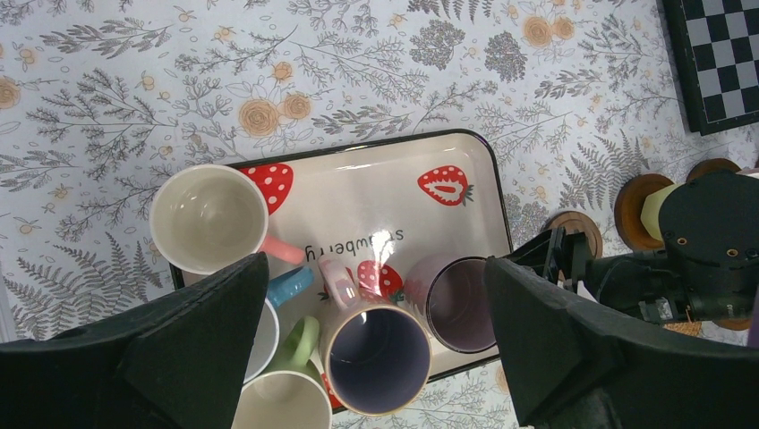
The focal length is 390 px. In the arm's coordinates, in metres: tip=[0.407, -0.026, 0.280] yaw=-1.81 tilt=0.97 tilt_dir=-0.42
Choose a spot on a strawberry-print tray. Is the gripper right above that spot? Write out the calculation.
Strawberry-print tray: at (388, 201)
Going straight down, the gripper lands at: (316, 255)
Offset right in the image ≈ 0.077 m
Offset up in the image ≈ 0.058 m
Image right, in the arm's axes = (cos(yaw), sin(yaw)) = (cos(-1.81), sin(-1.81)) = (-0.237, -0.972)
Image up, in the arm's axes = (-sin(yaw), cos(yaw)) = (0.972, -0.237)
Move = offset right × image right + offset up × image up = 0.077 × (-0.237, -0.972) + 0.058 × (0.972, -0.237) = (0.038, -0.089) m
New position = tip + move = (0.407, -0.026) + (0.038, -0.089) = (0.445, -0.115) m
Distance to move = √(0.038² + (-0.089)²) = 0.097 m
Lined up (within 0.02 m)? 0.097 ≥ 0.02, so no
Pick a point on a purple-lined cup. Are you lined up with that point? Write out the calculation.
Purple-lined cup: at (375, 353)
Going straight down, the gripper lands at: (316, 255)
Offset right in the image ≈ 0.058 m
Offset up in the image ≈ -0.100 m
Image right, in the arm's axes = (cos(yaw), sin(yaw)) = (cos(-1.81), sin(-1.81)) = (-0.237, -0.972)
Image up, in the arm's axes = (-sin(yaw), cos(yaw)) = (0.972, -0.237)
Move = offset right × image right + offset up × image up = 0.058 × (-0.237, -0.972) + (-0.100) × (0.972, -0.237) = (-0.111, -0.033) m
New position = tip + move = (0.407, -0.026) + (-0.111, -0.033) = (0.296, -0.059) m
Distance to move = √((-0.111)² + (-0.033)²) = 0.116 m
Lined up (within 0.02 m)? 0.116 ≥ 0.02, so no
